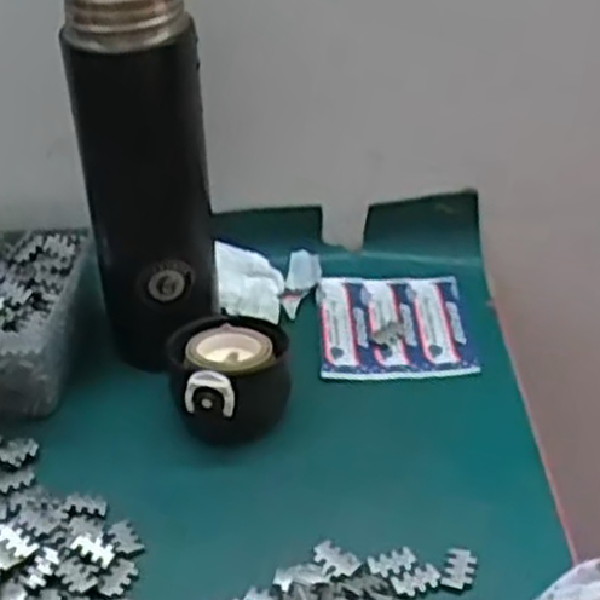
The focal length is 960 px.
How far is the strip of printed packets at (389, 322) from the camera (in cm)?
54.9
